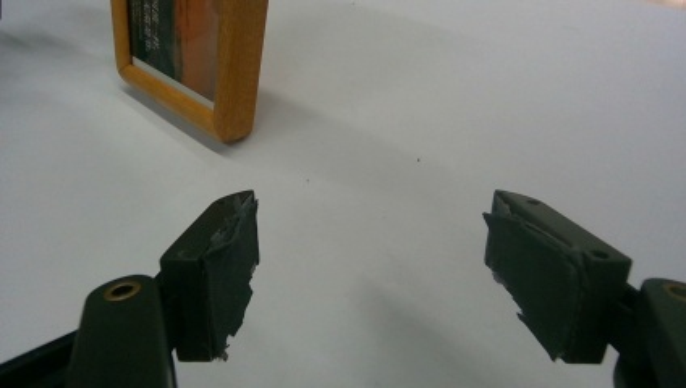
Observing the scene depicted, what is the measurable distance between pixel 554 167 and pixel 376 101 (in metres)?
0.11

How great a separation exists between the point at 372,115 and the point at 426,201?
0.238 feet

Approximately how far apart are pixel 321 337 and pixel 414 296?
41 mm

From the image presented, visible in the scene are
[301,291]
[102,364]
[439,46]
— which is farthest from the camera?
[439,46]

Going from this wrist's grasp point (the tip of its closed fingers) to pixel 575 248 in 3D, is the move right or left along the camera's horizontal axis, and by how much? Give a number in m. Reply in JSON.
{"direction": "right", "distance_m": 0.037}

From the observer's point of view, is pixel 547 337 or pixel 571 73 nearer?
pixel 547 337

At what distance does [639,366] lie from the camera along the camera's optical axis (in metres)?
0.06

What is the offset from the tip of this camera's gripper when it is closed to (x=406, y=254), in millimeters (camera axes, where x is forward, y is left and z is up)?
(45, -20, -21)

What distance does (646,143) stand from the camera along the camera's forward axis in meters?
0.20

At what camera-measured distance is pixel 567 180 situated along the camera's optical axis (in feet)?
0.59

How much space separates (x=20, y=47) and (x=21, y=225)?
0.683ft

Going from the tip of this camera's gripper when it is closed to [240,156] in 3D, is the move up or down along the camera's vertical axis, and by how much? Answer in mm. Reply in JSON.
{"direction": "up", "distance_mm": 28}

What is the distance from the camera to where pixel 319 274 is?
0.503 ft

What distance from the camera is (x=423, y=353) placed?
0.13m

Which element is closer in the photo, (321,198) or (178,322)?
(178,322)

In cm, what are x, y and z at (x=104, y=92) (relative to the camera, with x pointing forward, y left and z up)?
(24.9, 17.0, 7.2)

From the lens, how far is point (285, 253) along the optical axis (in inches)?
6.33

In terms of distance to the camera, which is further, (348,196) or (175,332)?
(348,196)

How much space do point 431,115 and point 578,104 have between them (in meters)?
0.09

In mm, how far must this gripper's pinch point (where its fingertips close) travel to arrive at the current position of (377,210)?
62

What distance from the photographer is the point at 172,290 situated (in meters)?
0.07

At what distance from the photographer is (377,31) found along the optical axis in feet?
0.95

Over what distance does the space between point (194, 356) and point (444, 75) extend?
0.761ft

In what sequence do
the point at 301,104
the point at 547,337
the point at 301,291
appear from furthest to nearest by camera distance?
the point at 301,104
the point at 301,291
the point at 547,337

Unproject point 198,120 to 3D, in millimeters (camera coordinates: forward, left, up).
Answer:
(201, 83, 42)

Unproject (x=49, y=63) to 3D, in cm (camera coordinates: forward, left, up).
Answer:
(27.6, 23.1, 10.3)

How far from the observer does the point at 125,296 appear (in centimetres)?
6.4
